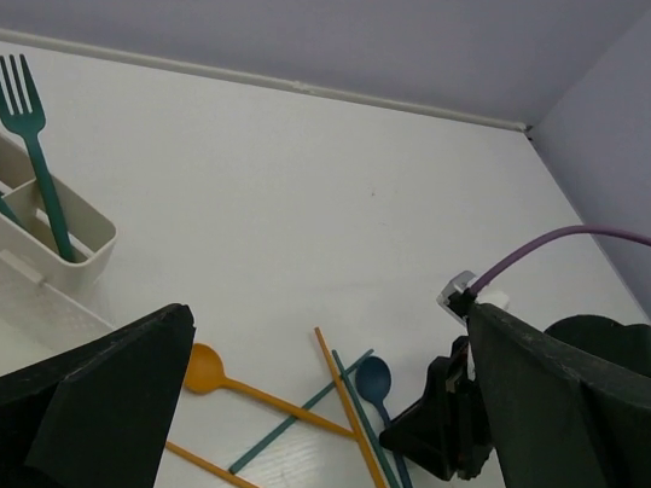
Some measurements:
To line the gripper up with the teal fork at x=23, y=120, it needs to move 18.6 cm left.
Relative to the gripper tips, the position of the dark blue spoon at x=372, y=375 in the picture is lower.
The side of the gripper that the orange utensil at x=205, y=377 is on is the left.
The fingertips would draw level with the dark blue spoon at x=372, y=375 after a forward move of 12.4 cm.
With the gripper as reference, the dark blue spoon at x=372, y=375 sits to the right.
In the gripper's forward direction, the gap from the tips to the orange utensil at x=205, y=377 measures 9.1 cm.
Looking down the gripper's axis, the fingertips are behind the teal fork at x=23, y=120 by 15.9 cm.
